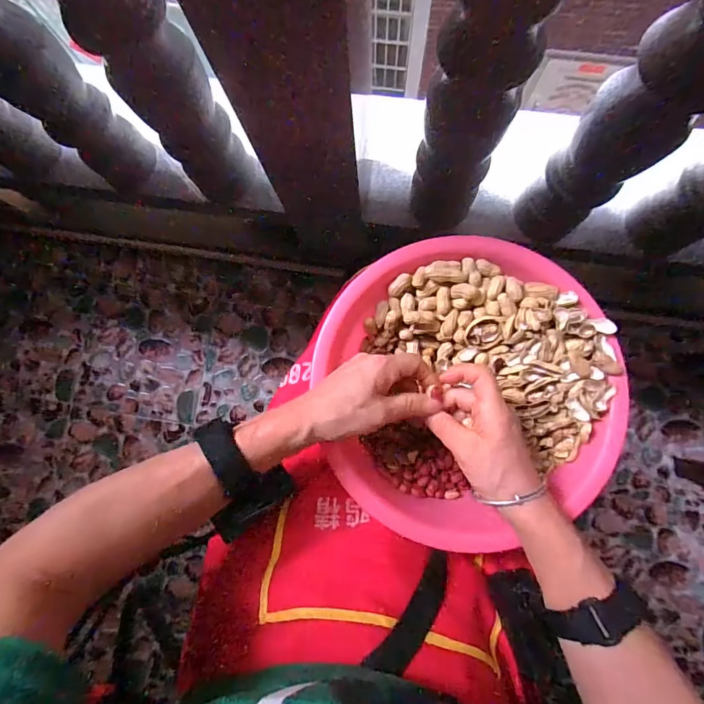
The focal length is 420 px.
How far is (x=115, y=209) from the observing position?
0.963 metres

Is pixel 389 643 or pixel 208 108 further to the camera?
pixel 208 108

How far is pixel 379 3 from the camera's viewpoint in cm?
59.0

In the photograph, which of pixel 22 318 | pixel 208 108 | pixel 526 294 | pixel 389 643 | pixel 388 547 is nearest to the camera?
pixel 389 643

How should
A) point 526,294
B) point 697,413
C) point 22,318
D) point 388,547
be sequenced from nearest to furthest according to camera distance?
1. point 388,547
2. point 526,294
3. point 697,413
4. point 22,318

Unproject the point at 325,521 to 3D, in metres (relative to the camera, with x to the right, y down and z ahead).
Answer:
(-0.023, 0.148, 0.364)

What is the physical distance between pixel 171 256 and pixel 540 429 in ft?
3.024

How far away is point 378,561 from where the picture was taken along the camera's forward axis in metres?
0.339

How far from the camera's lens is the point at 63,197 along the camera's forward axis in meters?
0.944

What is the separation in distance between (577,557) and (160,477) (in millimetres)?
294

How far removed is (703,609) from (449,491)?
91.8cm

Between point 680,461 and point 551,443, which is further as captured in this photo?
point 680,461

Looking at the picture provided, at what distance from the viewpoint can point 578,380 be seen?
35.7cm

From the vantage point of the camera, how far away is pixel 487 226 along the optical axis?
76.8cm

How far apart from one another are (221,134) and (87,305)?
0.607 m

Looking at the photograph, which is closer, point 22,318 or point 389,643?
point 389,643

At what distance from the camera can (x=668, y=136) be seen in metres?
0.467

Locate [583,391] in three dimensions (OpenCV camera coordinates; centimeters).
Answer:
(20.0, 3.4, 35.9)

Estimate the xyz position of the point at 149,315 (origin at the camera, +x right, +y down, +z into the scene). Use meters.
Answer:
(-0.491, -0.087, 1.007)

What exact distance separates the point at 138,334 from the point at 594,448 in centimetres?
97.3

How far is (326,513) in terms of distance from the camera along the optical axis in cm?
36.8

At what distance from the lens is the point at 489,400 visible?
1.068 feet

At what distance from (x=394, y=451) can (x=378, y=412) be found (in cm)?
9.9
